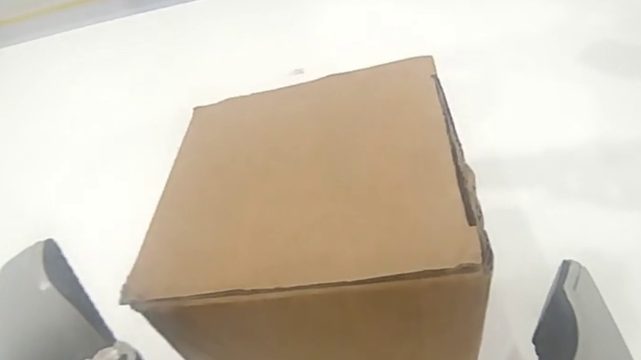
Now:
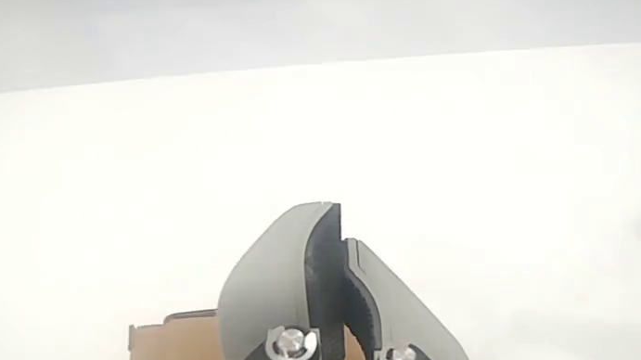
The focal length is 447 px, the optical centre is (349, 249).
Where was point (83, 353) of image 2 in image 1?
[123, 169]
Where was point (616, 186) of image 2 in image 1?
out of view
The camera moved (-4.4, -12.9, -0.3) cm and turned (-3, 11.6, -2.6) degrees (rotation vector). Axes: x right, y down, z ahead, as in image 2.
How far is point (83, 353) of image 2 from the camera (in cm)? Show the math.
Match in image 1: (123, 169)
Lens distortion: too large to triangulate
Depth by eye ≈ 24.1 cm
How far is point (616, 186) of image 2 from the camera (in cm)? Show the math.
Match in image 1: out of view, so can't triangulate
Depth by eye ≈ 33.0 cm
